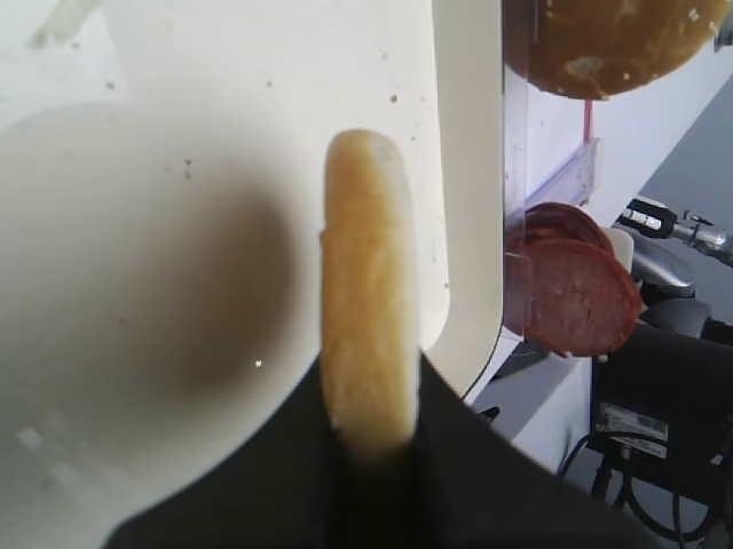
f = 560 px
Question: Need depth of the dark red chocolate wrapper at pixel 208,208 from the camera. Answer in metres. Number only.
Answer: Not found

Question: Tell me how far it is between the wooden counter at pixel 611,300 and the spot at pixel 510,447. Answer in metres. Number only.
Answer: Can't see any wooden counter

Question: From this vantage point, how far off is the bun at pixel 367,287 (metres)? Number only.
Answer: 0.077

